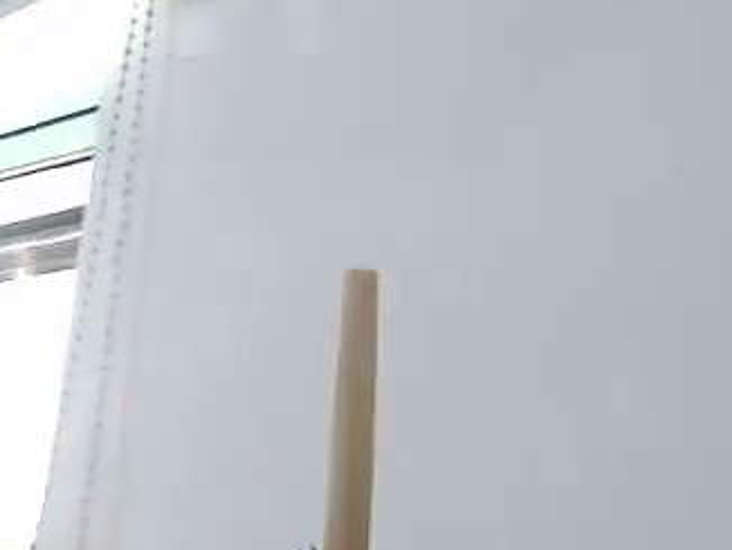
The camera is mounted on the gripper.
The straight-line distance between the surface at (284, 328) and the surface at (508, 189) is 17.3 cm.
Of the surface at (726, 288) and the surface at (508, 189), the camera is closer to the surface at (726, 288).
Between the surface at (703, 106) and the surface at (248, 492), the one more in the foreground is the surface at (703, 106).
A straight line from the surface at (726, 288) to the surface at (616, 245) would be 6.5 cm long.
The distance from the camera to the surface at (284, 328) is 66.2 cm.
